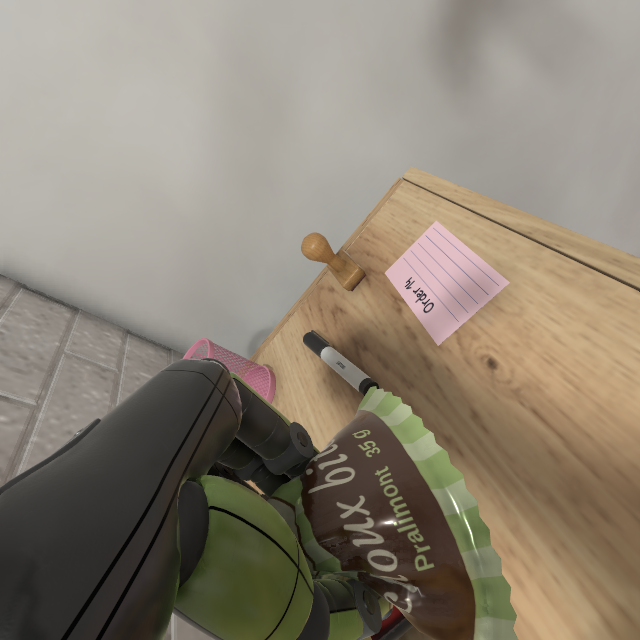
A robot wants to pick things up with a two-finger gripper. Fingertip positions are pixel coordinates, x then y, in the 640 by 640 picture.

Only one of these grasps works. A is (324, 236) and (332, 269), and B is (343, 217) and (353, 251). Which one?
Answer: A

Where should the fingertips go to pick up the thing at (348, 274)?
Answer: [[310, 271], [338, 235]]

